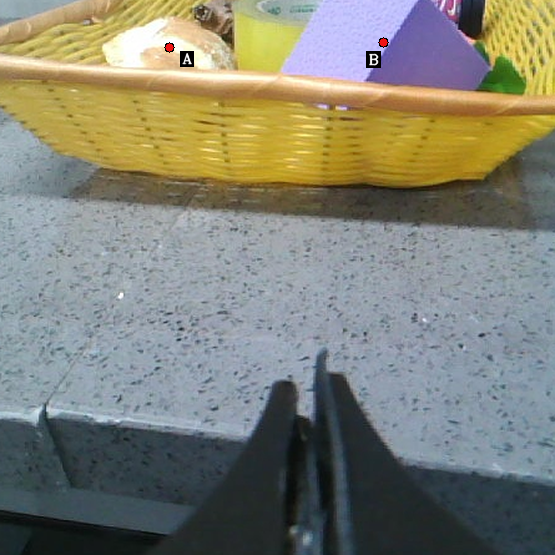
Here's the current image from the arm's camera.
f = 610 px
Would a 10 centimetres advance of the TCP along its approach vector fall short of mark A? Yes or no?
Yes
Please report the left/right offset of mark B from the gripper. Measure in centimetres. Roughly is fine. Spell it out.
Right by three centimetres
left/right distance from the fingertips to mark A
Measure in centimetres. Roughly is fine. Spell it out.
Left by seven centimetres
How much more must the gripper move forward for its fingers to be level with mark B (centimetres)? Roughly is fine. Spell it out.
Seventeen centimetres
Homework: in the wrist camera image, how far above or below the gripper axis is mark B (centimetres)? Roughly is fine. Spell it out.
Up by six centimetres
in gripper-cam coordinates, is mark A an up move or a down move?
Up
